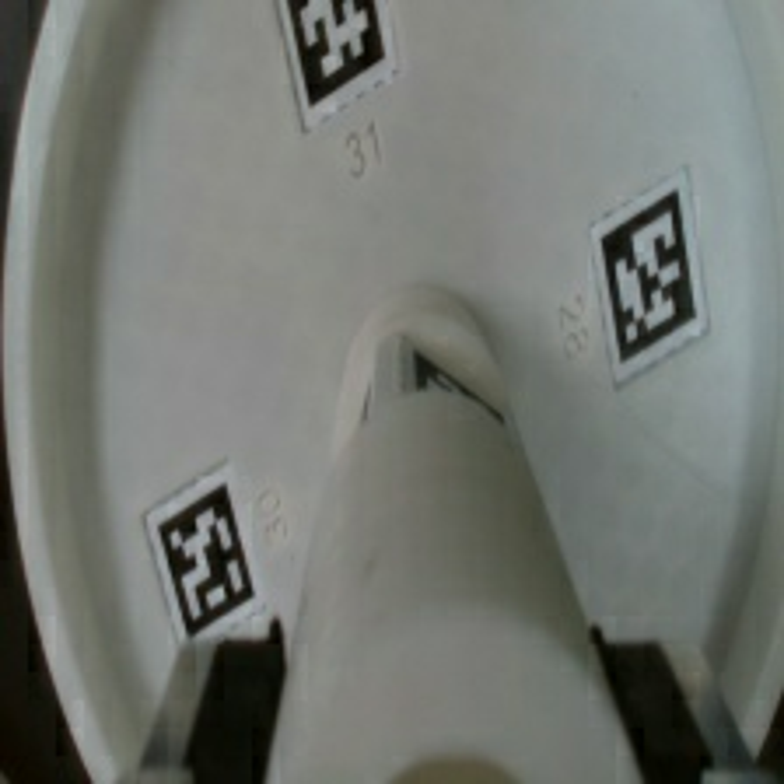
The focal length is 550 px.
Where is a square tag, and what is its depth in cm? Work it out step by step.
Position in the image: (645, 257)
Edge pixels: (601, 285), (698, 271)
Apparent size = √((698 - 601)² + (285 - 271)²) = 98 px
Actual size ≈ 2.5 cm
Distance from the camera = focal length · actual size / apparent size = 550 · 2.5 / 98 = 14.0 cm
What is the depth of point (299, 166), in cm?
14.0
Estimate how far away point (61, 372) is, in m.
0.144
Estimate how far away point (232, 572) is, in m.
0.154
